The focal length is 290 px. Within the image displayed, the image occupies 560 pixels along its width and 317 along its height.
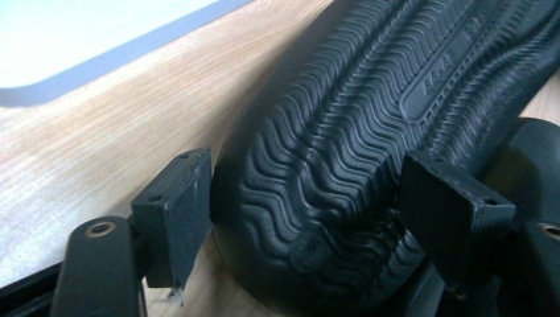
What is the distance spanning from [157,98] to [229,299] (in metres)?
0.095

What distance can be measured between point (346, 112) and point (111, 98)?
105 mm

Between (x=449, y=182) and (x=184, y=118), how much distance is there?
0.368ft

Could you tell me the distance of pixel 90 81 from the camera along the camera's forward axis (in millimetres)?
130

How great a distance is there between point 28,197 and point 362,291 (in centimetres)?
11.9

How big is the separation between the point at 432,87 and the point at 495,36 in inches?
2.15

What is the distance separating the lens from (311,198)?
0.085 m

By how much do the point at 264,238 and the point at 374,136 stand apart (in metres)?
0.049

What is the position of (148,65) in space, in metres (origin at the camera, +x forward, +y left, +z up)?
(0.143, 0.066, 0.047)

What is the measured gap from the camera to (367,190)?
89 mm

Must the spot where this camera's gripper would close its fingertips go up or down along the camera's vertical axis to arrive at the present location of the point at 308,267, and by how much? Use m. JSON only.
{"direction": "down", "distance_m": 0.023}

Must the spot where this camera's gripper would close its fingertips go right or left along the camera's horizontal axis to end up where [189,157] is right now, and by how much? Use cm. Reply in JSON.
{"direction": "left", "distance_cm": 3.8}

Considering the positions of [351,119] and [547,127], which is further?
[547,127]

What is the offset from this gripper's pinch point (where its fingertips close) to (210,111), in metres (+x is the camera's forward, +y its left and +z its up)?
(0.029, 0.044, 0.031)

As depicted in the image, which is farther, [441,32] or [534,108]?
[534,108]

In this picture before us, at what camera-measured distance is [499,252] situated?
0.066 m

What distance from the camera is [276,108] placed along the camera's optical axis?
0.300 ft

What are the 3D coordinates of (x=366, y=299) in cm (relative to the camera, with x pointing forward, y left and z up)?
(8.5, -2.6, -4.2)

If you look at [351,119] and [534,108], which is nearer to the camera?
[351,119]

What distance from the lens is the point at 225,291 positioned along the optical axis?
4.29 inches

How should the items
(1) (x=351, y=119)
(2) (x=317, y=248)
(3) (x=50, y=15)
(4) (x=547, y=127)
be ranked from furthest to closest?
(4) (x=547, y=127), (3) (x=50, y=15), (1) (x=351, y=119), (2) (x=317, y=248)

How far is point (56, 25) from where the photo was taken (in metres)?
0.127

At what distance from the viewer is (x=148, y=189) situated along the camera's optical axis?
71mm

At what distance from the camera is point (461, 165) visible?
0.331ft

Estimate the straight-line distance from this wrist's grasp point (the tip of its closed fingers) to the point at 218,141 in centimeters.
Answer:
4.7

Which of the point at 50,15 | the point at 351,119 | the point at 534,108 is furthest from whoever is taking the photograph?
the point at 534,108

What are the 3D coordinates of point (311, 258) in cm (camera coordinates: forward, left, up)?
(8.2, -0.9, -2.8)
